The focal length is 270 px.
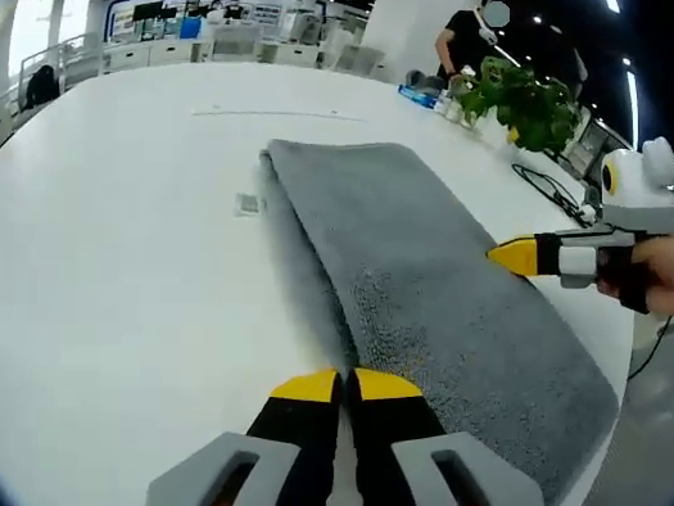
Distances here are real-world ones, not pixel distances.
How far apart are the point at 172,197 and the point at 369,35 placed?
4089mm

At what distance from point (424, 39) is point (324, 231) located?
337.7 cm

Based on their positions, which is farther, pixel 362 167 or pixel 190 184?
pixel 362 167

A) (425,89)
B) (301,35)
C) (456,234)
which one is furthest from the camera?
(301,35)

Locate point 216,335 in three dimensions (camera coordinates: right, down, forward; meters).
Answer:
(-0.062, 0.042, 0.126)

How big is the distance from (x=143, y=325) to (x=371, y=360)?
0.12 m

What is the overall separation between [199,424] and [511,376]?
0.16 meters

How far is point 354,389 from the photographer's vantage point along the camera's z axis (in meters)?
0.10

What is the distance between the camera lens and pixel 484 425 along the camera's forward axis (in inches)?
3.90

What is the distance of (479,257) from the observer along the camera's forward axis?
0.20 metres

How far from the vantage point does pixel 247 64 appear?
694 millimetres

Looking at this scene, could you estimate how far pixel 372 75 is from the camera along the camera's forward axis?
2.49 metres

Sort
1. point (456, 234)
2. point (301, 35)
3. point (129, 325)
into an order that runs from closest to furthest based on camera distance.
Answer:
point (129, 325) < point (456, 234) < point (301, 35)

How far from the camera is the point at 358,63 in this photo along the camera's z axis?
2.33 meters

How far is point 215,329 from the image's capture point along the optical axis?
12.8 centimetres

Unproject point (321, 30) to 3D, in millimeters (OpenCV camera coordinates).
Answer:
(-257, -2796, 2585)

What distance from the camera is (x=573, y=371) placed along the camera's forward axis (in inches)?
4.81

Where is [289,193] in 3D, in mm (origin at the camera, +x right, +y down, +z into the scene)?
(-37, -45, 203)

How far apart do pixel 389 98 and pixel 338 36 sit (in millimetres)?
2855

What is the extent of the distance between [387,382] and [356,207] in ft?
0.44

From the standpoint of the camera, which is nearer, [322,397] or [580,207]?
[322,397]

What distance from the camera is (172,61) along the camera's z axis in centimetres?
160.1

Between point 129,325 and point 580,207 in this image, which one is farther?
point 580,207
